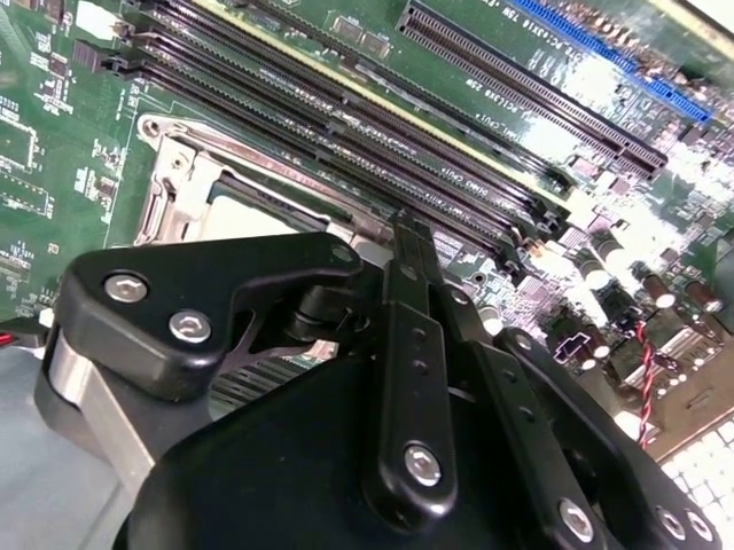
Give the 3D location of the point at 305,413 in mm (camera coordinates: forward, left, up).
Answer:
(71, 9, -22)

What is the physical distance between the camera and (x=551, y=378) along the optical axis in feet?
0.36

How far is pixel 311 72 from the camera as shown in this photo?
0.440 feet

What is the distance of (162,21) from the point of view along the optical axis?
0.13 m

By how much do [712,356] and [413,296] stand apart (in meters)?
0.12

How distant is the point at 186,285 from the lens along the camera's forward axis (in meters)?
0.08

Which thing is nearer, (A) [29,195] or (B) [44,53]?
(B) [44,53]

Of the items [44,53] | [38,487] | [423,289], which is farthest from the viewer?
[38,487]

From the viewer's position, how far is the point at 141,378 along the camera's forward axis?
7.0cm

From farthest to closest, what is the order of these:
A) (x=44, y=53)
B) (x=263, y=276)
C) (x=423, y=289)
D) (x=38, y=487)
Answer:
(x=38, y=487), (x=44, y=53), (x=423, y=289), (x=263, y=276)

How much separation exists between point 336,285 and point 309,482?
5.4 centimetres

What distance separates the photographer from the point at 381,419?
69 mm

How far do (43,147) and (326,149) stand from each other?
10.0cm

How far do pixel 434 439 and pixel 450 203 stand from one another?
0.10 m

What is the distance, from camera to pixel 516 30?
0.13 metres

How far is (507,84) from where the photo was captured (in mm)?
128

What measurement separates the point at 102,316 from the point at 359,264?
6.1 cm

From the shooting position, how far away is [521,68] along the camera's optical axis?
12.6 cm

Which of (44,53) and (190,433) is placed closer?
(190,433)

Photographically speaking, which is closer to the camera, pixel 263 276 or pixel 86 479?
pixel 263 276

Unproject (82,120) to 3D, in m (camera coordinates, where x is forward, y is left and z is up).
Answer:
(0.150, 0.095, 0.051)

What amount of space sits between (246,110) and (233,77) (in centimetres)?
1.0

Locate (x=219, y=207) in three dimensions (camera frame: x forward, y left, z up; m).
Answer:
(0.155, 0.050, 0.022)
